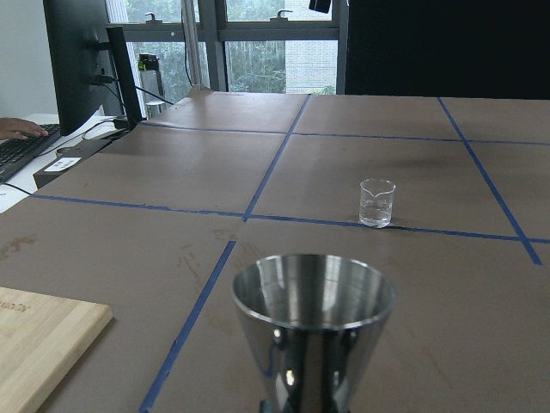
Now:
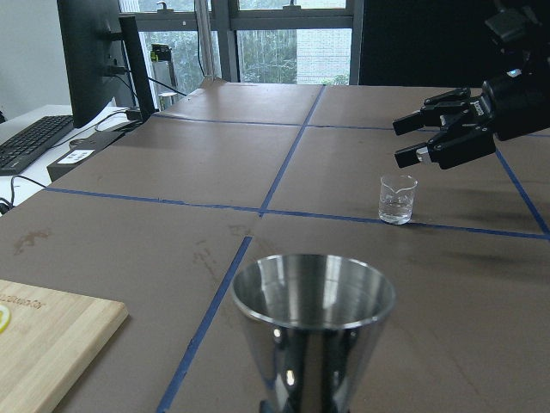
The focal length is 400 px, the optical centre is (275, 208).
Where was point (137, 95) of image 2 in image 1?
[124, 103]
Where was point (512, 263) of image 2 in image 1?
[486, 264]
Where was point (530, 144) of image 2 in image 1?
[507, 151]
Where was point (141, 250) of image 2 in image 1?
[126, 255]
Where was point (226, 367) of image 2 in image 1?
[208, 366]
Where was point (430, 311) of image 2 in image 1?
[407, 309]
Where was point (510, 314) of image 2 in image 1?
[483, 312]
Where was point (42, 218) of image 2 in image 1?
[28, 225]
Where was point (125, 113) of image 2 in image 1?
[112, 121]
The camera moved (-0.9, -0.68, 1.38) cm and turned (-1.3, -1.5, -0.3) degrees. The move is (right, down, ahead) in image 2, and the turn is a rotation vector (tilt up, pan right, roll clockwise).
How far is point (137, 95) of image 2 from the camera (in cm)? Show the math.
In image 1: (124, 103)
Lens distortion: small
Corrected for the turn = (124, 103) rotated by (1.3, 1.5, 0.3) degrees = (136, 94)
Shift in x = 136 - 137 = -1 px, too small to triangulate
Depth ≈ 110.7 cm
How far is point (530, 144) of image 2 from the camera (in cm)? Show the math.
In image 1: (507, 151)
Lens distortion: small
Corrected for the turn = (507, 151) rotated by (1.3, 1.5, 0.3) degrees = (522, 142)
Shift in x = 522 - 530 = -8 px, too small to triangulate
Depth ≈ 80.0 cm
